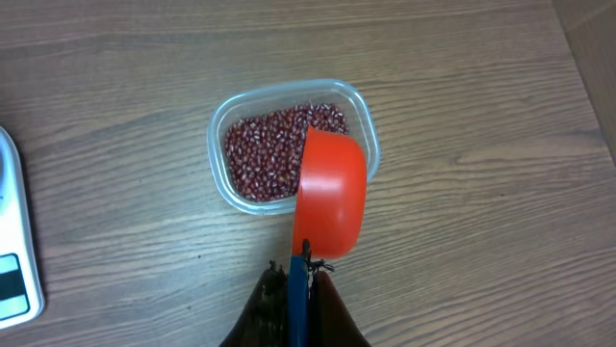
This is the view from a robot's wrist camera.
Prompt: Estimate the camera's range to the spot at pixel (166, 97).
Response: Depth: 35.1 centimeters.

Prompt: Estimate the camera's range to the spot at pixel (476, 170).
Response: Depth: 40.7 centimeters.

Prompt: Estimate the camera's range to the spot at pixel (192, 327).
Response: Depth: 31.4 centimeters.

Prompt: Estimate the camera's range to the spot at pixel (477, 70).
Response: Depth: 43.7 centimeters.

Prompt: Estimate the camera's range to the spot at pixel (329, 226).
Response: Depth: 12.4 centimeters.

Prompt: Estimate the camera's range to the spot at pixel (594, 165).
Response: Depth: 44.4 centimeters.

